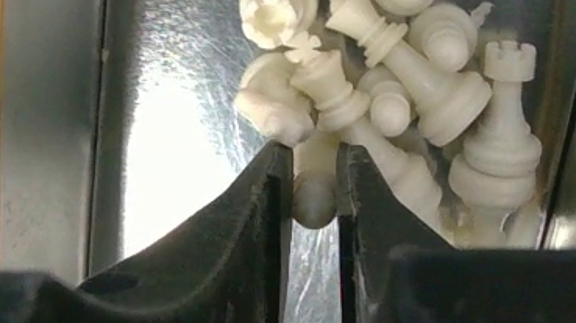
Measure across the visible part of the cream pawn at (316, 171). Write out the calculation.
Actual size ≈ 2.1 cm
Endpoints: (316, 133), (316, 228)
Size in the image = 228 - 133 = 95 px
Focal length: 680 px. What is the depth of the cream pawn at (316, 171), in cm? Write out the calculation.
Distance from the camera = focal length * actual size / size in the image = 680 * 2.1 / 95 = 15.0 cm
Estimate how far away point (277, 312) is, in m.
0.12
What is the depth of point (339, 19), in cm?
15.2
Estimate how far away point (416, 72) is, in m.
0.15
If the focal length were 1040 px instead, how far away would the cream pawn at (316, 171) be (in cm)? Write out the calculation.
Distance from the camera = focal length * actual size / size in the image = 1040 * 2.1 / 95 = 23.0 cm
